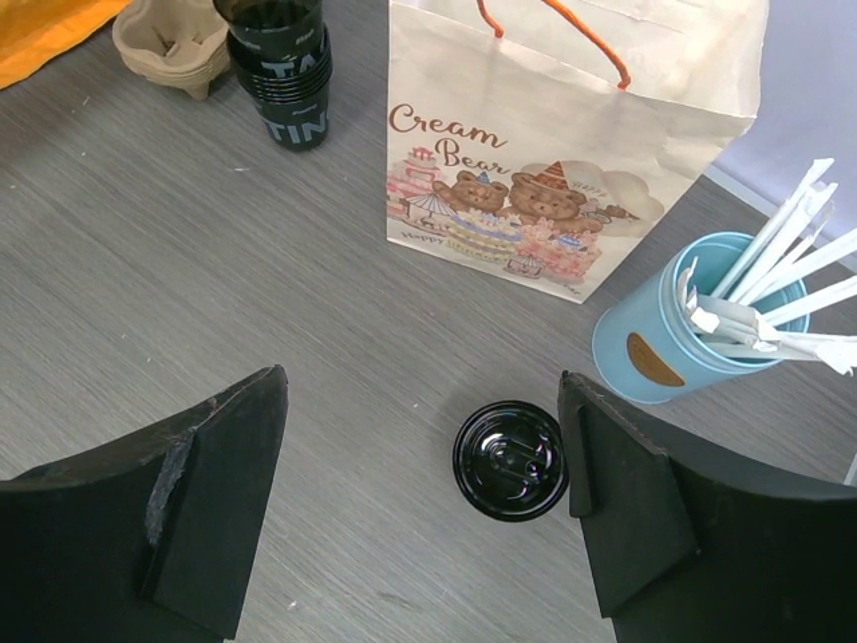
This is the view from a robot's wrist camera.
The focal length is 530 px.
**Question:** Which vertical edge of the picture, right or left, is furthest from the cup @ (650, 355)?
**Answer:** Left

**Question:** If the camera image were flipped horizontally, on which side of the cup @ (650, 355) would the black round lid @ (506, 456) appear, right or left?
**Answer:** Right

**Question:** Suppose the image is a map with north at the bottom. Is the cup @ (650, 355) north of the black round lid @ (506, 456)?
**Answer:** No

